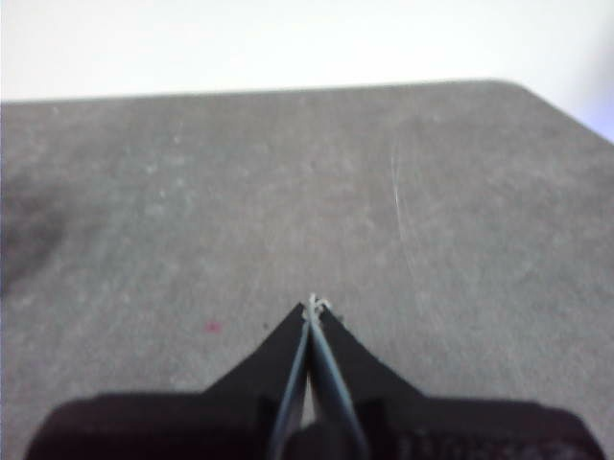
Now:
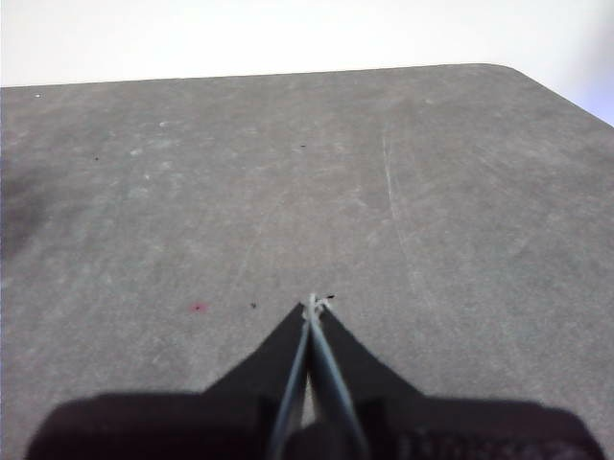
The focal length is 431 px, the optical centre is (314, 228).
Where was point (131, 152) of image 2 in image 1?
[147, 169]
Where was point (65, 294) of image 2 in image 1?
[86, 313]
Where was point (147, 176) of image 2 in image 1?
[162, 194]
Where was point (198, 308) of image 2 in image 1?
[212, 328]
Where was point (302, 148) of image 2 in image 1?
[312, 165]
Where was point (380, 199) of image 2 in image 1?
[388, 219]
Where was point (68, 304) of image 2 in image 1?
[88, 322]
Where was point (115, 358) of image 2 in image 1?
[134, 378]
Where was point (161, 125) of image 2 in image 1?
[175, 141]
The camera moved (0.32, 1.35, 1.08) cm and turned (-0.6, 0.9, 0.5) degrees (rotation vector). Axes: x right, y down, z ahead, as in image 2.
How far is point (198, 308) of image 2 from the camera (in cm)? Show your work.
In image 1: (212, 328)
Lens distortion: small
Without the rotation = (212, 328) rotated by (0.6, -0.9, -0.5) degrees = (206, 325)
Parallax in y = 325 - 308 = 17 px
Pixels from centre = 325 - 228 = 97 px
Depth = (focal length * move down - pixels from centre * move ahead) / parallax = (431 * 1.35 - 97 * 1.08) / 17 = (581.85 - 104.76) / 17 = 477.09 / 17 = 28.1 cm
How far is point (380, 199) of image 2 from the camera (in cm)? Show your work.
In image 1: (388, 219)
Lens distortion: small
Without the rotation = (388, 219) rotated by (0.6, -0.9, -0.5) degrees = (381, 214)
Parallax in y = 214 - 199 = 15 px
Pixels from centre = 214 - 228 = -14 px
Depth = (focal length * move down - pixels from centre * move ahead) / parallax = (431 * 1.35 - (-14) * 1.08) / 15 = (581.85 - (-15.12)) / 15 = 596.97 / 15 = 39.8 cm
